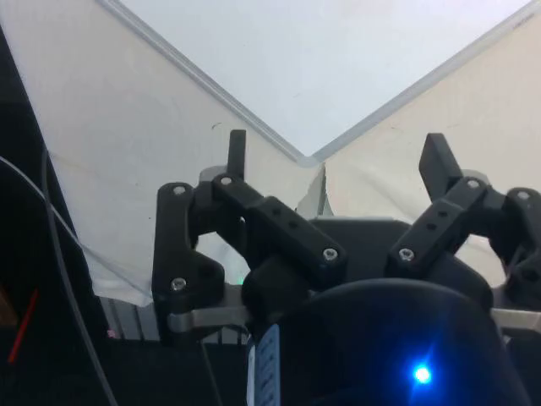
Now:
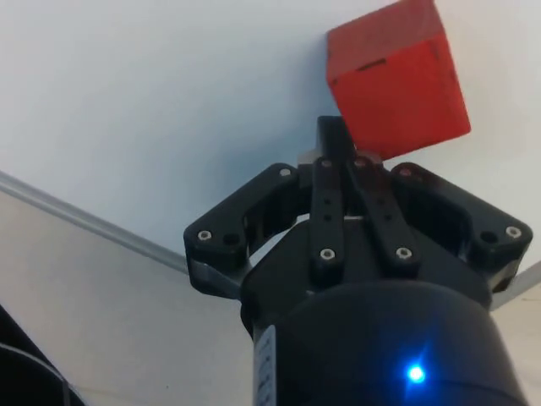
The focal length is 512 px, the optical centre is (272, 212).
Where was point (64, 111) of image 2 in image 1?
out of view
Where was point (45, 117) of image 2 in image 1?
out of view
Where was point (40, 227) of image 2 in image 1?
[87, 16]
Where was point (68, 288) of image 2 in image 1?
[88, 76]
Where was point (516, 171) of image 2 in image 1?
[401, 20]
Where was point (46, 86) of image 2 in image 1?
out of view
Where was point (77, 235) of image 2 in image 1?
[112, 27]
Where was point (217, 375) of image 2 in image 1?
[179, 175]
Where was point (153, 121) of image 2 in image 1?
out of view
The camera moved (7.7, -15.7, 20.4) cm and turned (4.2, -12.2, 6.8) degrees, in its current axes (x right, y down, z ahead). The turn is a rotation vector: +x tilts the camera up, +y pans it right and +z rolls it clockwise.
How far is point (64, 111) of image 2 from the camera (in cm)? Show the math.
Same point in image 1: out of view, so can't triangulate
Depth ≈ 30.8 cm
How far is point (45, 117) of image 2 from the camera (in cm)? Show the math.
Same point in image 1: out of view, so can't triangulate
Depth ≈ 31.2 cm
